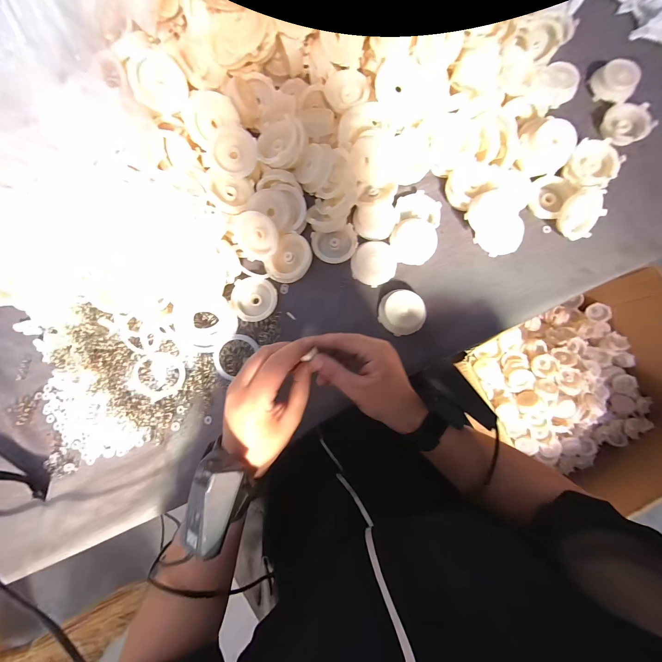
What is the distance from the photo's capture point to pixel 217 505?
20.8cm

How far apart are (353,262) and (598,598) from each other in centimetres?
34.5

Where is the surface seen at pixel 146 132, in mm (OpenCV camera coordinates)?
(-209, -224, 329)

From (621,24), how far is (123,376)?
0.82 metres

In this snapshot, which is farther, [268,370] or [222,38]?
[222,38]

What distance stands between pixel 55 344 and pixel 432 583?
1.653ft

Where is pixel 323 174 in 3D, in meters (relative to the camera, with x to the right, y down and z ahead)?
(-0.008, -0.180, 0.335)

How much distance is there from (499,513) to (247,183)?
1.439 ft

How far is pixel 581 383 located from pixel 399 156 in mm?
724

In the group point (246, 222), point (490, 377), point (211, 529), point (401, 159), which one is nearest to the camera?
point (211, 529)

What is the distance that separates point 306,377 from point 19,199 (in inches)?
15.31

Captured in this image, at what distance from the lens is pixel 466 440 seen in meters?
0.28

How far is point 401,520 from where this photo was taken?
12.89 inches

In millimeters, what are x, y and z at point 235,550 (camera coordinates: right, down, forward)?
(-95, 219, 291)

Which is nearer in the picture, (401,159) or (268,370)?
(268,370)

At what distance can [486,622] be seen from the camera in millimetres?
252

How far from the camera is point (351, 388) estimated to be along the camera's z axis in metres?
0.26

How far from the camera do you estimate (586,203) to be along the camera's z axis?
332 mm

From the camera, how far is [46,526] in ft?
1.10

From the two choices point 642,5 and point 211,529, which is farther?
point 642,5

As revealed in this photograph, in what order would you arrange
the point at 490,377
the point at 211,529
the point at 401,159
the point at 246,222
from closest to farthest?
the point at 211,529, the point at 246,222, the point at 401,159, the point at 490,377

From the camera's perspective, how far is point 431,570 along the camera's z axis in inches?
11.59

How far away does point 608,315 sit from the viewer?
79.7 centimetres
